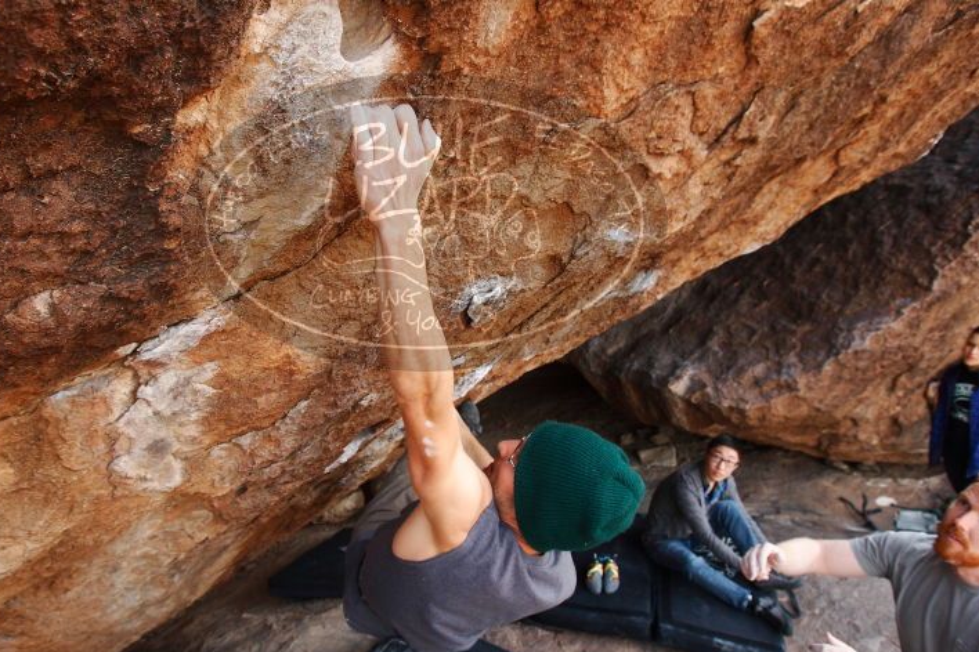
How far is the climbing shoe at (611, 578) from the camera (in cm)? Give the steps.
Edge pixels: (611, 558), (611, 594)
Actual size parallel to the image plane ≈ 18.0 cm
Size in the image = 594 - 558 = 36 px
Focal length ≈ 680 px
Depth = focal length × actual size / size in the image = 680 × 18.0 / 36 = 340.0 cm
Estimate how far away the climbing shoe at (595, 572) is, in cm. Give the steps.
Edge pixels: (595, 554), (594, 594)
Actual size parallel to the image plane ≈ 20.0 cm
Size in the image = √((595 - 594)² + (594 - 554)²) = 40 px
Depth = focal length × actual size / size in the image = 680 × 20.0 / 40 = 340.0 cm
